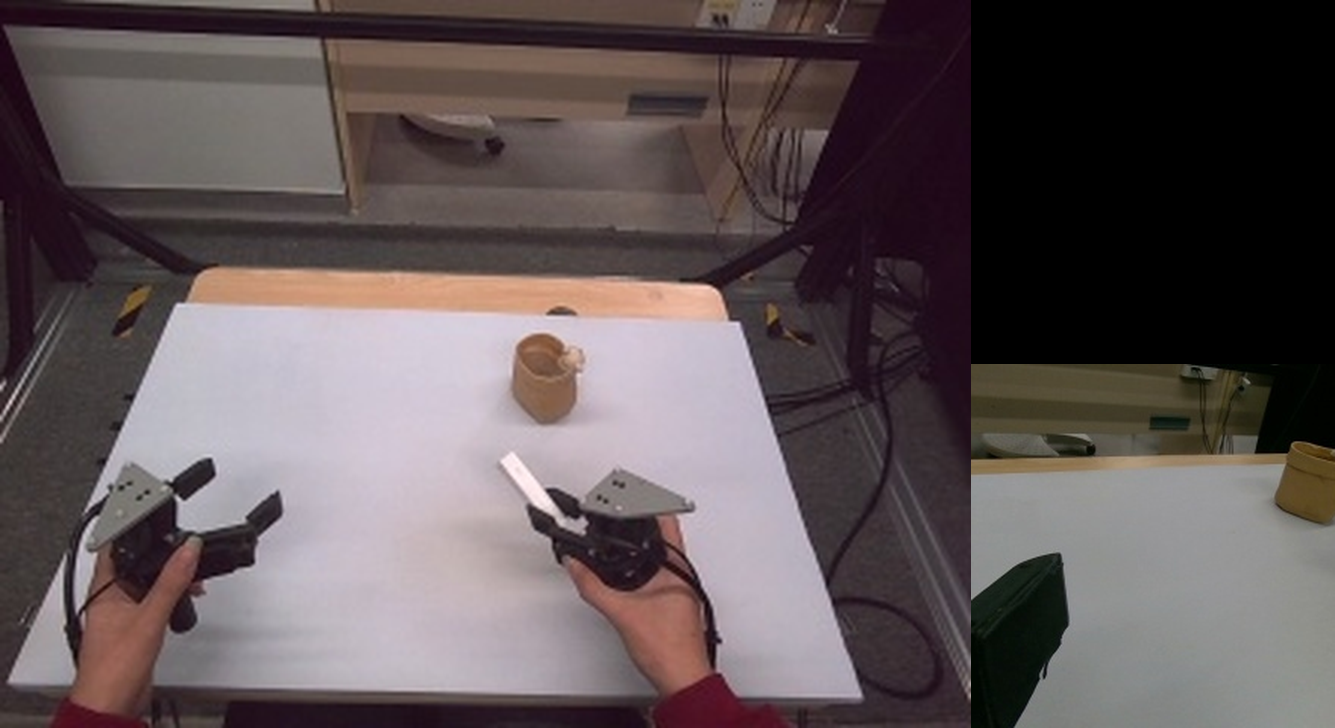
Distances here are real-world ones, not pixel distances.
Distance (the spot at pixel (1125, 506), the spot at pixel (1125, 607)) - 6.2 inches.
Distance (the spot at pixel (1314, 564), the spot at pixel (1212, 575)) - 4.5 inches.
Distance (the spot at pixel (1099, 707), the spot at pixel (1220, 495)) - 12.3 inches.
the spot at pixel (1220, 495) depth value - 16.8 inches.
